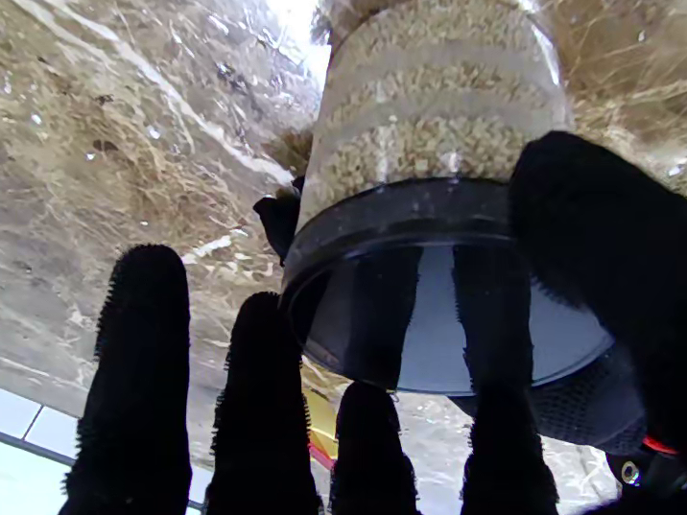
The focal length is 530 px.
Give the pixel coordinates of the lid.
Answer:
(419, 301)

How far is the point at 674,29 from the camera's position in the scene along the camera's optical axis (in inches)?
6.14

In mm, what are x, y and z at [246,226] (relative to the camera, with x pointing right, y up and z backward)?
(-47, 15, -261)

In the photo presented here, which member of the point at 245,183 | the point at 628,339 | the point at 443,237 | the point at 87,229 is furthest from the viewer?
the point at 87,229

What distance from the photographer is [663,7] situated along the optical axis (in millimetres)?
151

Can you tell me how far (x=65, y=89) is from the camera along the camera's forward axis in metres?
0.20

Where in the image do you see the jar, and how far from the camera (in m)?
(440, 81), 0.136 m

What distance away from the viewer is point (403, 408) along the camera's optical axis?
0.44 m

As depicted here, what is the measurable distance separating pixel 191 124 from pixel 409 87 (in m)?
0.11

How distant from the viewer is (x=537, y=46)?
0.15 metres

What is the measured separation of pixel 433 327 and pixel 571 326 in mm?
35

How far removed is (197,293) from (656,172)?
249 millimetres

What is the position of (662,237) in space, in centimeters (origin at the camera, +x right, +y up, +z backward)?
(3.9, 0.2, -6.2)

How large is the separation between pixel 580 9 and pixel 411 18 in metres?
0.05

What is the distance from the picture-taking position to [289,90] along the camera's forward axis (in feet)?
0.63

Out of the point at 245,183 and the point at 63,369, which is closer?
the point at 245,183

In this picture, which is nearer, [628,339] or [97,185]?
[628,339]

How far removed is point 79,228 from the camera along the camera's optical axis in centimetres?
27.8

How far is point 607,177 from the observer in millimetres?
73
